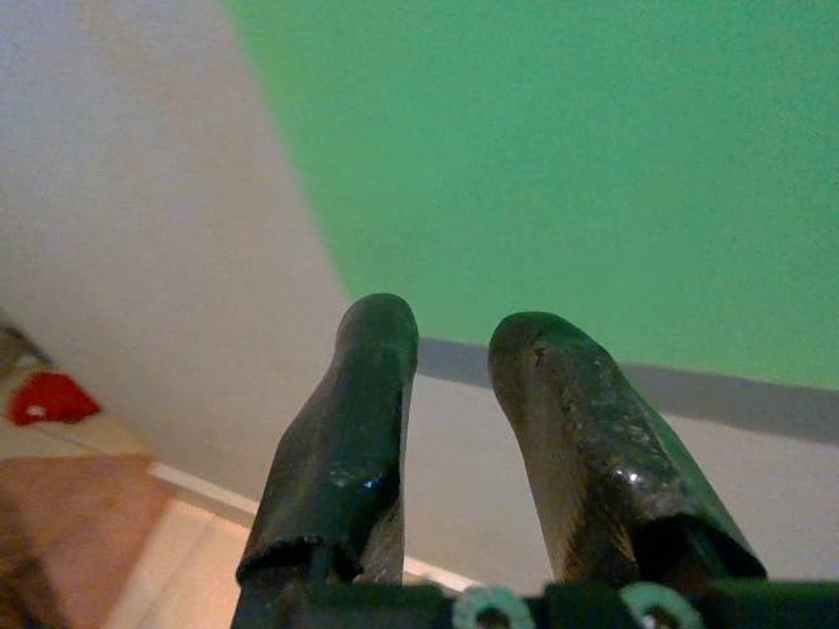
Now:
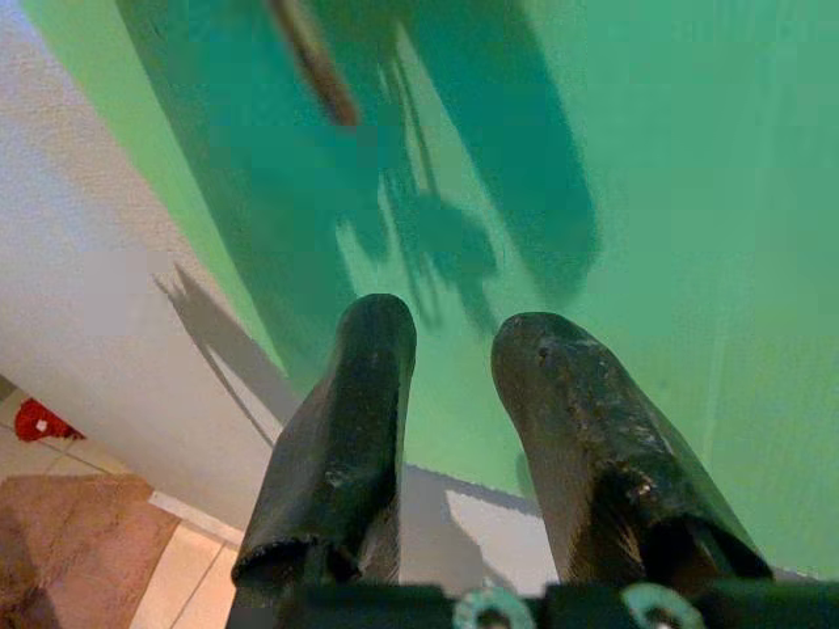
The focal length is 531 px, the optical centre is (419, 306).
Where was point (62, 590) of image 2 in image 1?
[56, 558]
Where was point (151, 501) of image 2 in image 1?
[150, 472]
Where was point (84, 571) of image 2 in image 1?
[79, 543]
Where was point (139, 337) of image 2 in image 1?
[177, 259]
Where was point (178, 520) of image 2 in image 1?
[175, 491]
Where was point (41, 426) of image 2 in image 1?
[36, 411]
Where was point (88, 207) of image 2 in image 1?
[159, 123]
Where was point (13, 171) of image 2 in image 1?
[95, 96]
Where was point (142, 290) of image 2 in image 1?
[192, 203]
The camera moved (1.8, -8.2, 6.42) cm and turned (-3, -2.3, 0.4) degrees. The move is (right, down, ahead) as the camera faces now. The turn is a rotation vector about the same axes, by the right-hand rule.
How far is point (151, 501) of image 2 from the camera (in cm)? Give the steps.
Match in image 1: (150, 472)
Lens distortion: small
Without the rotation = (150, 472) rotated by (3, 2.3, -0.4) degrees = (181, 441)
Disparity in y = 441 - 501 = -60 px
Pixels from centre = 441 - 306 = 135 px
Depth = (focal length × move down - pixels from centre × move ahead) / disparity = (531 × (-8.2) - 135 × 6.42) / (-60) = (-4354.2 - 866.7) / (-60) = -5220.9 / (-60) = 87.0 cm
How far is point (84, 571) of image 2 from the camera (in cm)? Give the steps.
Match in image 1: (79, 543)
Lens distortion: small
Without the rotation = (79, 543) rotated by (3, 2.3, -0.4) degrees = (117, 507)
Disparity in y = 507 - 571 = -64 px
Pixels from centre = 507 - 306 = 201 px
Depth = (focal length × move down - pixels from centre × move ahead) / disparity = (531 × (-8.2) - 201 × 6.42) / (-64) = (-4354.2 - 1290.42) / (-64) = -5644.62 / (-64) = 88.2 cm
